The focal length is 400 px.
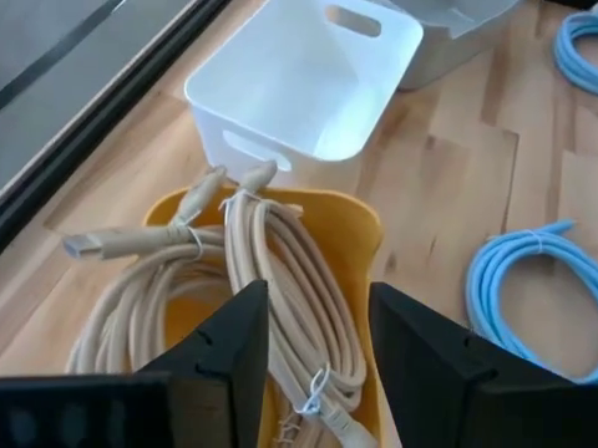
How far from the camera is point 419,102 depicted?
1.407 feet

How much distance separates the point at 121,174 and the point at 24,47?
1.757 metres

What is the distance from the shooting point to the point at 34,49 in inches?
64.19

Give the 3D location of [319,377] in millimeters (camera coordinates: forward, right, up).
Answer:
(176, 9, -67)

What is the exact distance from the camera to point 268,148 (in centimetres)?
28.7

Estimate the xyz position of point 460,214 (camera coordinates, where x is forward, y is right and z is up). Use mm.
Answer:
(360, 142, 8)

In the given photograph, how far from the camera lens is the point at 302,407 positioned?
171 mm

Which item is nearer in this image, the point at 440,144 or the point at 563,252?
the point at 563,252

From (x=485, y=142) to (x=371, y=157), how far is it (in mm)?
121

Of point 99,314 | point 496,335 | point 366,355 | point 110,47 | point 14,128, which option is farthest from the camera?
point 110,47

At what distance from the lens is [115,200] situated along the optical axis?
1.096 ft

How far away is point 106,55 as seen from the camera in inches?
65.27

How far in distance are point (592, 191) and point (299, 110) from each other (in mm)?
289

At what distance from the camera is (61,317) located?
0.280 meters

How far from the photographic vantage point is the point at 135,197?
338 millimetres

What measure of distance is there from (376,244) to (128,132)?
0.850ft

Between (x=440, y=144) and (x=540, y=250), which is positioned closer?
(x=540, y=250)

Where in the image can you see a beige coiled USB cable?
[257,269]
